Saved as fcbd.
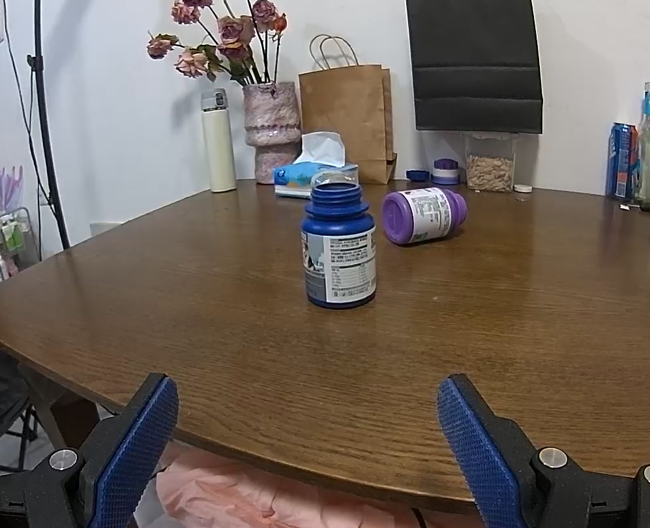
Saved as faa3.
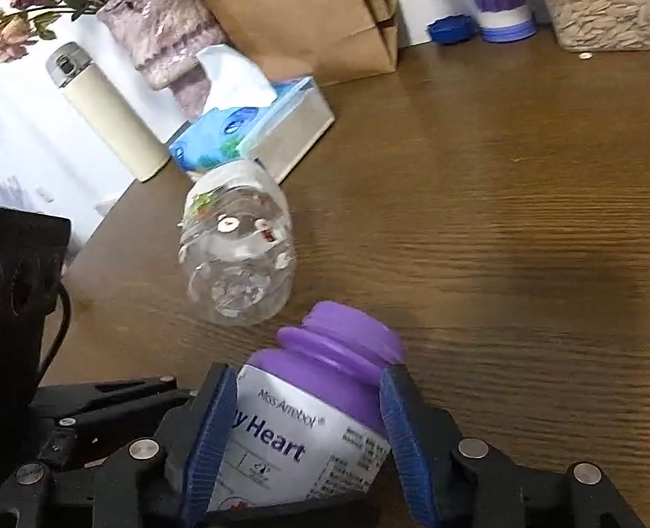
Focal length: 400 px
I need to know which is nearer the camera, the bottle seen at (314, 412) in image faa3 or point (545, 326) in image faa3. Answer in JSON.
{"value": "bottle seen at (314, 412) in image faa3"}
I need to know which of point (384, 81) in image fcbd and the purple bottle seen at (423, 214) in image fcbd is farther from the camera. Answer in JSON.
{"value": "point (384, 81) in image fcbd"}
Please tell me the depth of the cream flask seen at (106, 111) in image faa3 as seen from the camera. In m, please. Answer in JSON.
{"value_m": 0.454}
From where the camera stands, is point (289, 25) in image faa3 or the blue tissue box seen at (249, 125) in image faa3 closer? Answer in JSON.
{"value": "blue tissue box seen at (249, 125) in image faa3"}
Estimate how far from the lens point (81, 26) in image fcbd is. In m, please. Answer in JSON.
{"value_m": 1.062}
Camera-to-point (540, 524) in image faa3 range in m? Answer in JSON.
{"value_m": 0.062}
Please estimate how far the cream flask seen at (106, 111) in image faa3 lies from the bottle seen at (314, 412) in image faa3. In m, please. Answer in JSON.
{"value_m": 0.512}
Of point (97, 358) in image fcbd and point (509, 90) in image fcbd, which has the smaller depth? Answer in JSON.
{"value": "point (97, 358) in image fcbd"}
